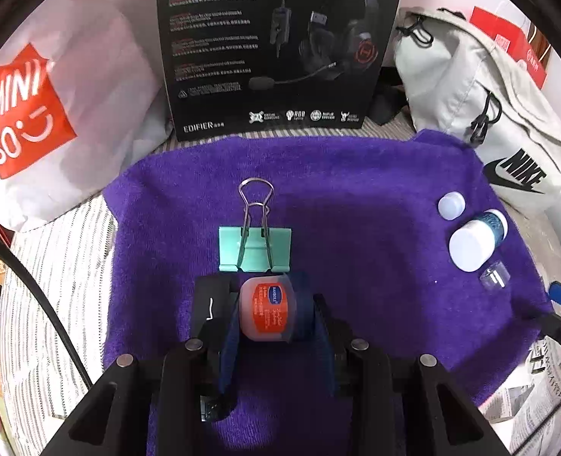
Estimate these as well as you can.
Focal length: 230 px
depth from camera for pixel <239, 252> around 13.0 cm
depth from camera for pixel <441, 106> around 19.1 cm
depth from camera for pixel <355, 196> around 17.8 cm
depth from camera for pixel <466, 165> around 19.2 cm
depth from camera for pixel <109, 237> around 14.7 cm
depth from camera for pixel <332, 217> around 16.5 cm
